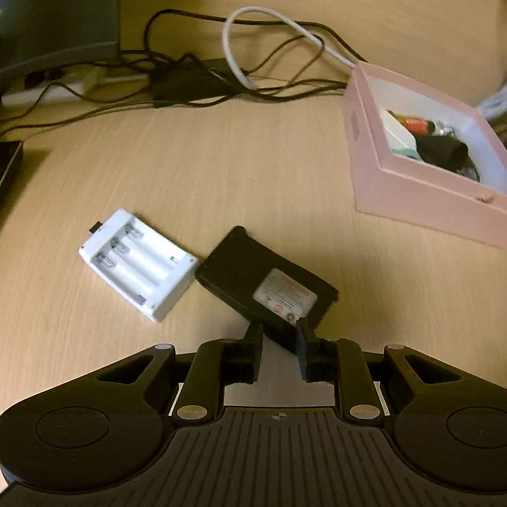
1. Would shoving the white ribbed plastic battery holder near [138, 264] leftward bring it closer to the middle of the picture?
no
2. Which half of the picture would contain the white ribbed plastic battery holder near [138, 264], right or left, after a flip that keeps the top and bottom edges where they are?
right
